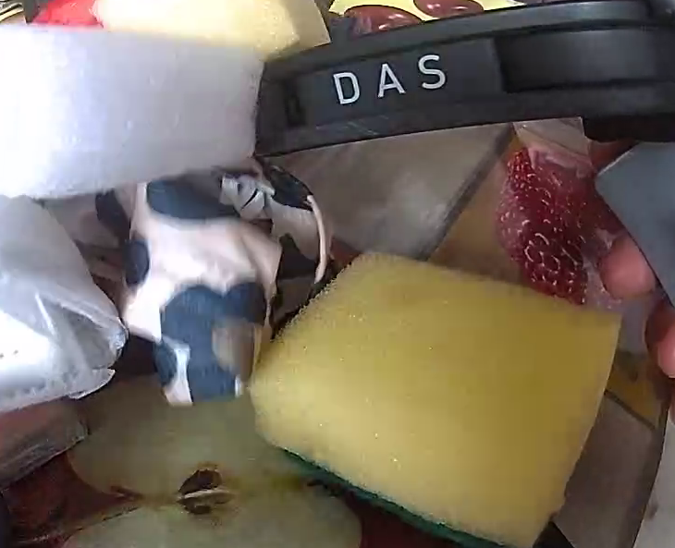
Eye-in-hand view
Which is further off, the point at (259, 206) or the point at (534, 94)?
A. the point at (259, 206) B. the point at (534, 94)
-> A.
Which is further off, the point at (234, 502) or the point at (657, 422)?
A. the point at (657, 422) B. the point at (234, 502)
-> A.
Camera distance of the point at (266, 441)?
A. 6 cm B. 12 cm
-> B.
How far is the point at (179, 518) from where the picture was taken?
A. 23 cm B. 11 cm
-> B.
Need depth of the point at (193, 438) from the camera.
A. 12 cm B. 24 cm
-> A.
Distance from the point at (179, 518) to the point at (657, 422)?
A. 12 cm B. 20 cm C. 5 cm D. 7 cm
-> A.
